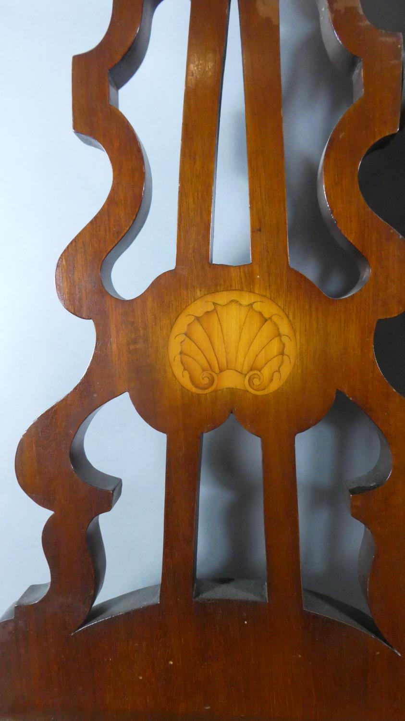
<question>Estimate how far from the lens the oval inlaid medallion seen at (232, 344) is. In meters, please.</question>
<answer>0.432 m</answer>
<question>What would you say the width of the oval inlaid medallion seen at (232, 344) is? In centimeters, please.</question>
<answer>6.5 cm</answer>
